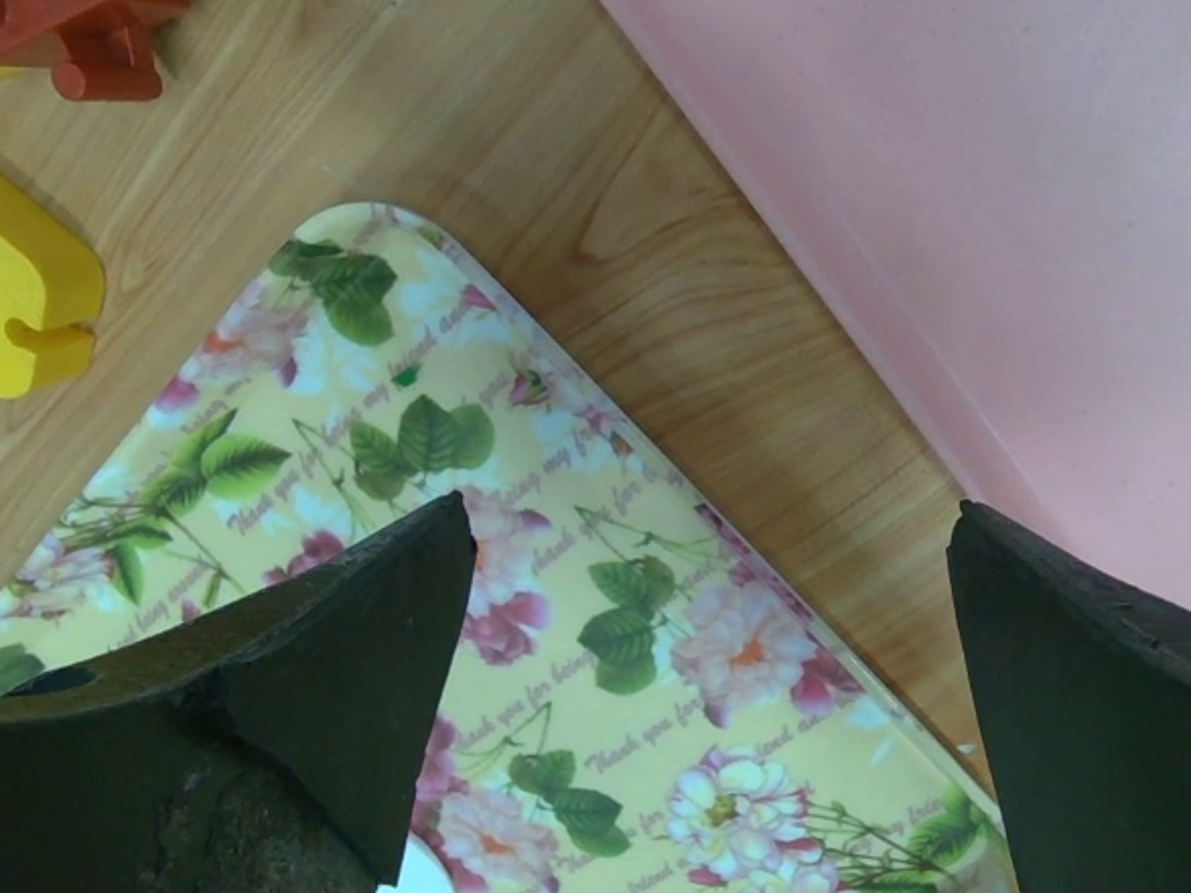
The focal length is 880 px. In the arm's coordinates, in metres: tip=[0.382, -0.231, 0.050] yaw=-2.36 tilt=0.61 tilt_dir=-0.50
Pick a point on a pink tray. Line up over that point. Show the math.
Pink tray: pixel (1070, 128)
Where the gripper would land: (744, 450)
Offset right in the picture ~ 0.056 m
Offset up in the picture ~ 0.064 m
Picture right, in the arm's axes = (cos(yaw), sin(yaw)) = (cos(-2.36), sin(-2.36)) = (-0.710, -0.704)
Picture up, in the arm's axes = (-sin(yaw), cos(yaw)) = (0.704, -0.710)
Move = offset right * picture right + offset up * picture up = 0.056 * (-0.710, -0.704) + 0.064 * (0.704, -0.710) = (0.005, -0.085) m
Goal = tip + move = (0.382, -0.231) + (0.005, -0.085) = (0.387, -0.316) m
Length of the move = sqrt(0.005**2 + (-0.085)**2) = 0.085 m
Lined up already (within 0.02 m)? 0.085 >= 0.02, so no
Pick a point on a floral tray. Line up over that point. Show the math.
Floral tray: pixel (674, 751)
Where the gripper would land: (744, 450)
Offset right in the picture ~ -0.015 m
Offset up in the picture ~ -0.077 m
Picture right, in the arm's axes = (cos(yaw), sin(yaw)) = (cos(-2.36), sin(-2.36)) = (-0.710, -0.704)
Picture up, in the arm's axes = (-sin(yaw), cos(yaw)) = (0.704, -0.710)
Move = offset right * picture right + offset up * picture up = -0.015 * (-0.710, -0.704) + (-0.077) * (0.704, -0.710) = (-0.044, 0.065) m
Goal = tip + move = (0.382, -0.231) + (-0.044, 0.065) = (0.338, -0.166) m
Length of the move = sqrt((-0.044)**2 + 0.065**2) = 0.078 m
Lined up already (within 0.02 m)? 0.078 >= 0.02, so no
